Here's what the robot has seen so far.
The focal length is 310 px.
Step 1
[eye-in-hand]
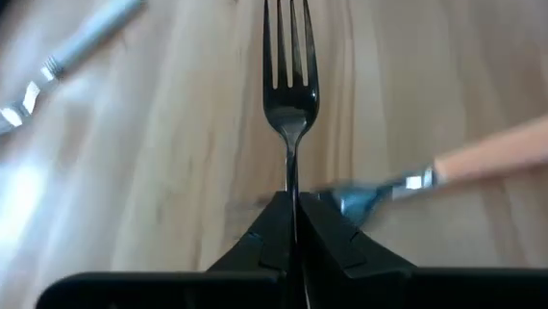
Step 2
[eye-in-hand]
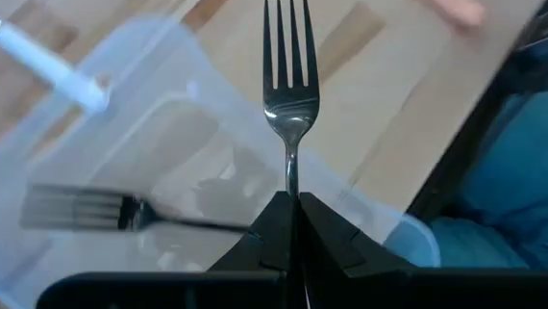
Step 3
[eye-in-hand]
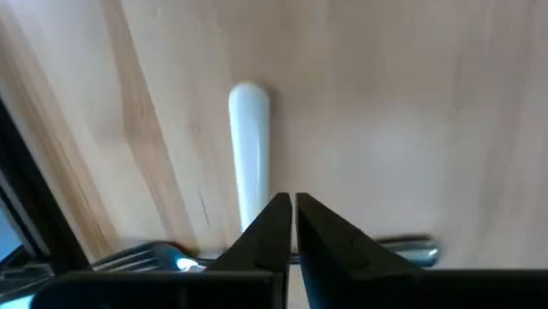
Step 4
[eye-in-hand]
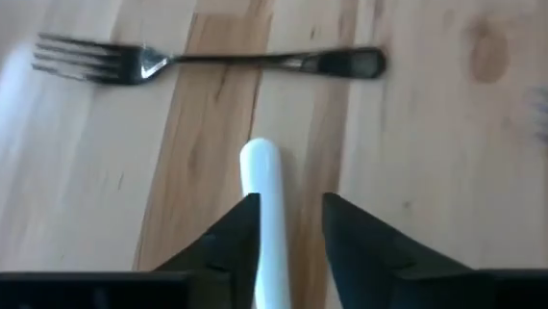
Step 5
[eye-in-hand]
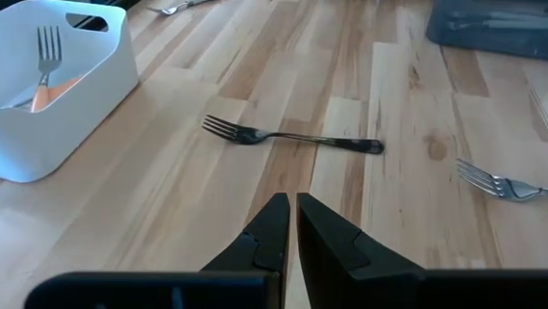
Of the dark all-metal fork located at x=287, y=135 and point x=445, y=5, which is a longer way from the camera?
Point x=445, y=5.
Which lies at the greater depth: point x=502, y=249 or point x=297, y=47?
Point x=297, y=47.
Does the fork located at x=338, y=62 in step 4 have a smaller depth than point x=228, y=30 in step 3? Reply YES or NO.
NO.
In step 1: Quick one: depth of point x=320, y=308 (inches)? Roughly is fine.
3 inches.
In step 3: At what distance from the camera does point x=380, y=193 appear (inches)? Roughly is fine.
6 inches.
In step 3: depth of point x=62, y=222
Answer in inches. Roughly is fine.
8 inches.
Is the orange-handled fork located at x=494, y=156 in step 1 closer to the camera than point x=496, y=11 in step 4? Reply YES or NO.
YES.
